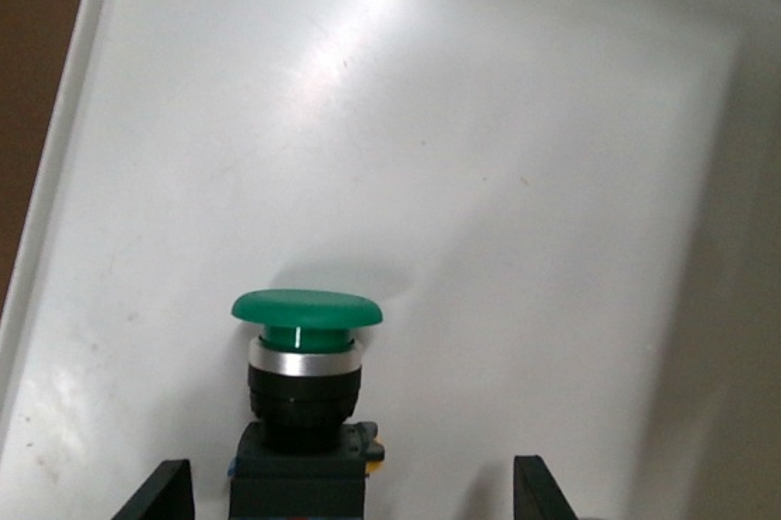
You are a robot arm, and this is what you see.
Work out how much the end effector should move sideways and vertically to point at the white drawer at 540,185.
Move 2.3 inches right and 3.4 inches up to align with the white drawer at 540,185.
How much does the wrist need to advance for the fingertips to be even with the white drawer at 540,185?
Approx. 0.6 inches.
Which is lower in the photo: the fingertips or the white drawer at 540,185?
The fingertips are lower in the photo.
